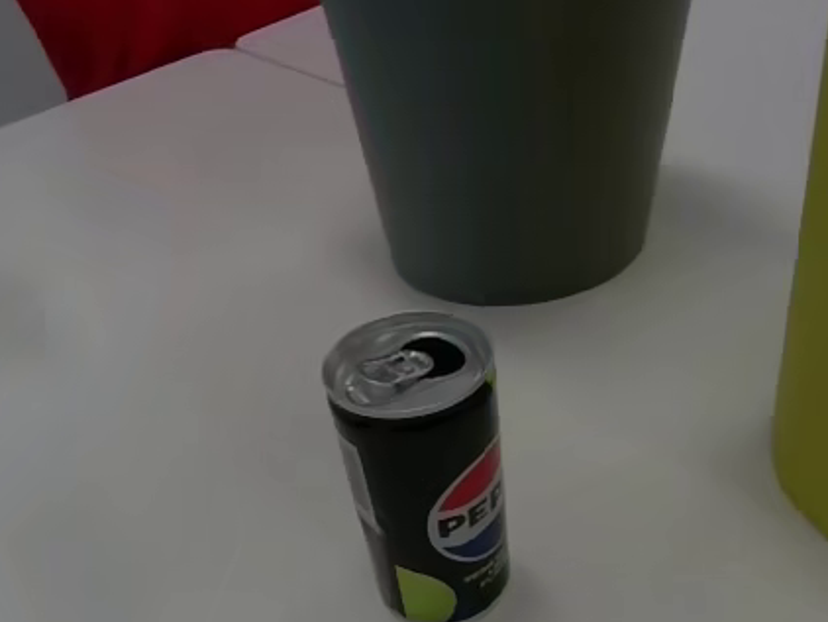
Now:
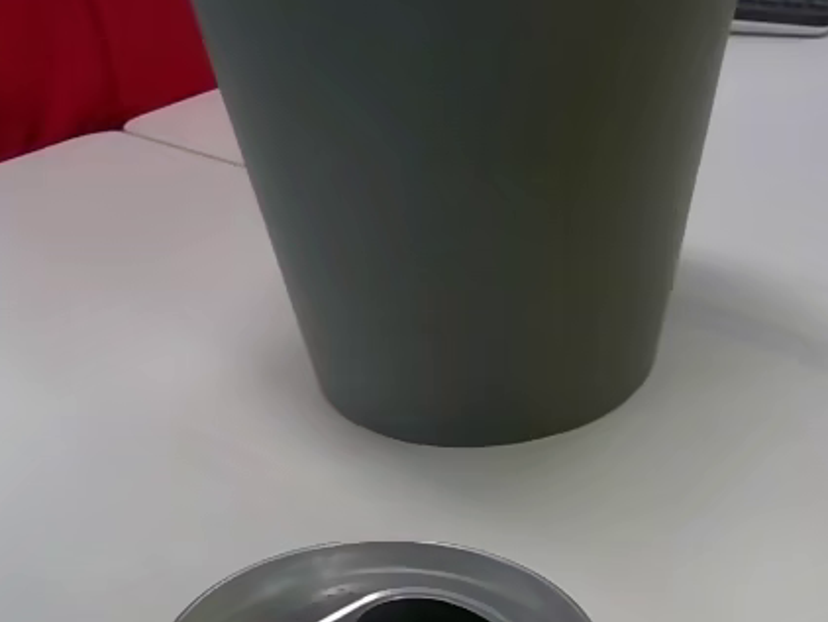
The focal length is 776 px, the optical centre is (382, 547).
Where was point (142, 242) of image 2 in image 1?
[256, 151]
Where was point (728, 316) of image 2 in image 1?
[707, 216]
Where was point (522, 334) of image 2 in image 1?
[534, 222]
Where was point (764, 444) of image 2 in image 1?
[705, 306]
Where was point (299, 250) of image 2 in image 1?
[383, 159]
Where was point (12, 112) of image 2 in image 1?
[139, 32]
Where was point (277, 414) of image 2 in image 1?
[362, 283]
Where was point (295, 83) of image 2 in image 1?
[385, 47]
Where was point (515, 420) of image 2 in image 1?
[529, 286]
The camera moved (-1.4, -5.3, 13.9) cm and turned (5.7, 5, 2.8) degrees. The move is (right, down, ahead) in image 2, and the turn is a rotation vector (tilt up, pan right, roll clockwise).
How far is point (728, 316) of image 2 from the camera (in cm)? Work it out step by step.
Same point in image 1: (707, 216)
Lens distortion: small
Without the rotation = (707, 216) rotated by (-5.7, -5, -2.8) degrees = (606, 300)
Shift in x = 606 - 728 = -122 px
Pixels from centre = 606 - 382 = 224 px
Depth = (focal length · move right - pixels from centre · move ahead) / shift = (776 · (-1.4) - 224 · 13.9) / (-122) = (-1086.4 - 3113.6) / (-122) = -4200 / (-122) = 34.4 cm
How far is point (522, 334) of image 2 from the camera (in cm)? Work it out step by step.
Same point in image 1: (534, 222)
Lens distortion: small
Without the rotation = (534, 222) rotated by (-5.7, -5, -2.8) degrees = (447, 308)
Shift in x = 447 - 522 = -75 px
Pixels from centre = 447 - 382 = 65 px
Depth = (focal length · move right - pixels from centre · move ahead) / shift = (776 · (-1.4) - 65 · 13.9) / (-75) = (-1086.4 - 903.5) / (-75) = -1989.9 / (-75) = 26.5 cm
